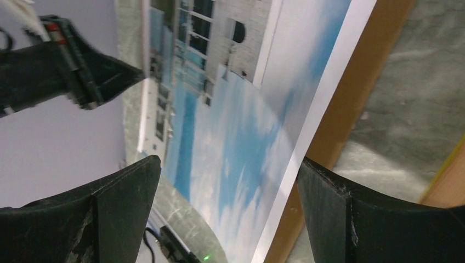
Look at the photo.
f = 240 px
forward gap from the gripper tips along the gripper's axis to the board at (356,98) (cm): 3.3
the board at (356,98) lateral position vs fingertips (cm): right 8.4
